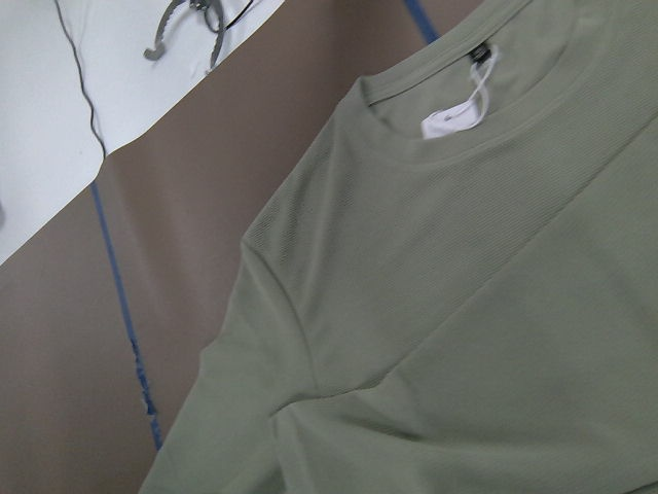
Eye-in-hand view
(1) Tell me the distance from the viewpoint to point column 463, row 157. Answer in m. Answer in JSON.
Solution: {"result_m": 0.345}
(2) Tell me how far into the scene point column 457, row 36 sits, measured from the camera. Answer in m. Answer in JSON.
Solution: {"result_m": 0.358}
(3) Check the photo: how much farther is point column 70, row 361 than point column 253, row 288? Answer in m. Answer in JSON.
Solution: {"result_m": 0.121}
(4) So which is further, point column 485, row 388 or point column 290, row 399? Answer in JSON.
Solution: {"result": "point column 290, row 399"}
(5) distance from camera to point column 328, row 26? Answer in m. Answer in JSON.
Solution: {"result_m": 0.418}
